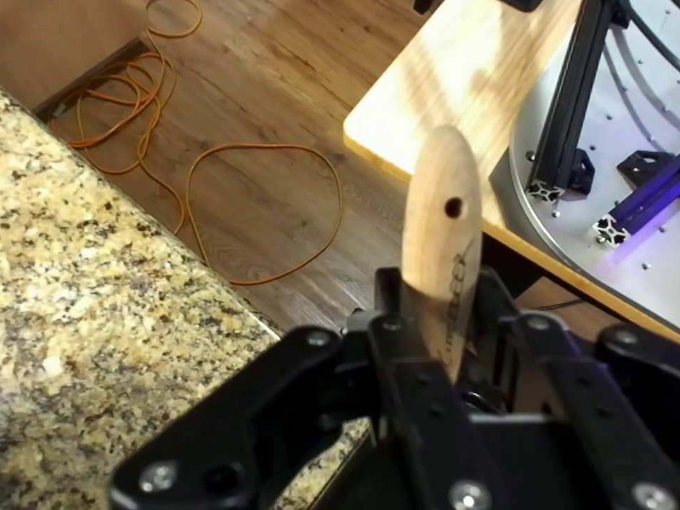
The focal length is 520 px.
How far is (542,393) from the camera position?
0.10 metres

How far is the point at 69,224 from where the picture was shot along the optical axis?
0.44 meters

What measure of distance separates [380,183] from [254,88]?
0.48 meters

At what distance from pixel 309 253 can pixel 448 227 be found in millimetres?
1228

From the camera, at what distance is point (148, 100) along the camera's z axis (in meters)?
1.51

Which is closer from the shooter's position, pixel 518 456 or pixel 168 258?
pixel 518 456

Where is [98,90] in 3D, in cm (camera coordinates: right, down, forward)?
(-70.1, -47.8, 151.6)

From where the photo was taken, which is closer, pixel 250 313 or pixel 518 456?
pixel 518 456

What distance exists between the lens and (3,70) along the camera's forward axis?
1249mm

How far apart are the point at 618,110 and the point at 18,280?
529mm

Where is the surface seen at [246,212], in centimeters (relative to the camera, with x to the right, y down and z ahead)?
(-25.1, -11.4, 140.1)

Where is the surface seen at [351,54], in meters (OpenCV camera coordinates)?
(0.037, -0.634, 1.639)

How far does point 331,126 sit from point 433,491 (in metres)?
1.51

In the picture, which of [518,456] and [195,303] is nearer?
[518,456]

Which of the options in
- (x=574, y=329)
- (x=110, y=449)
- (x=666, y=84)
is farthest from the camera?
(x=574, y=329)

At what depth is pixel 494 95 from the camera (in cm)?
47.5

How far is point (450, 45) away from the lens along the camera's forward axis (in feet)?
1.62

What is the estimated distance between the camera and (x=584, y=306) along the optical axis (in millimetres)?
1369

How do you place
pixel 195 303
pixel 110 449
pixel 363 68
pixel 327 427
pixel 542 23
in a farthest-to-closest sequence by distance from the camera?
pixel 363 68, pixel 542 23, pixel 195 303, pixel 110 449, pixel 327 427

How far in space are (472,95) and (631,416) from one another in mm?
430

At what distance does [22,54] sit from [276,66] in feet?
2.20

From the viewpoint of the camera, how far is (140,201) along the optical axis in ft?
4.58

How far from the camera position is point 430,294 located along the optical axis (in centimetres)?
15.1
